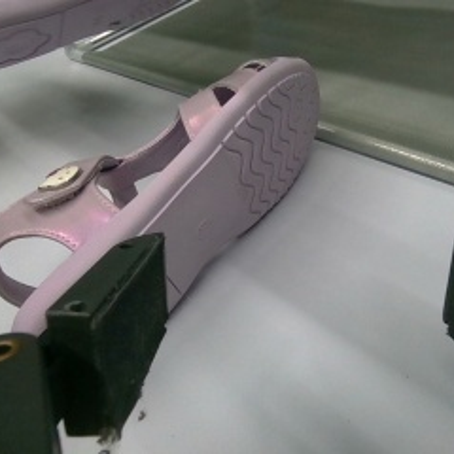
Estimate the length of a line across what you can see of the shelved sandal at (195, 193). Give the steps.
Actual size ≈ 16.2 cm
Endpoints: (8, 298), (315, 127)
Size in the image = √((315 - 8)² + (298 - 127)²) = 351 px
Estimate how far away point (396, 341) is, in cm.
15.4
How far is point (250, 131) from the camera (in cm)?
16.8
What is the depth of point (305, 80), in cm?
19.3
